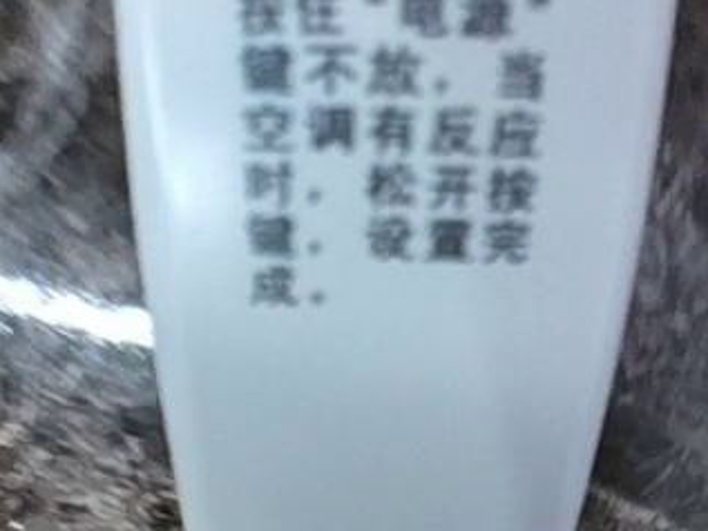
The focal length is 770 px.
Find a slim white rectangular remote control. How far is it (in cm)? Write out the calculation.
Location: (396, 284)
Endpoints: (141, 263), (635, 263)
Span in pixels = 635 − 141 = 494 px
Physical span ≈ 2.8 cm
Distance = focal length × physical span / span in pixels = 770 × 2.8 / 494 = 4.4 cm
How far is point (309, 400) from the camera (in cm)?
4.4
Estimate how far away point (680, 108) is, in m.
0.10
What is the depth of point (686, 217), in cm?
10.0
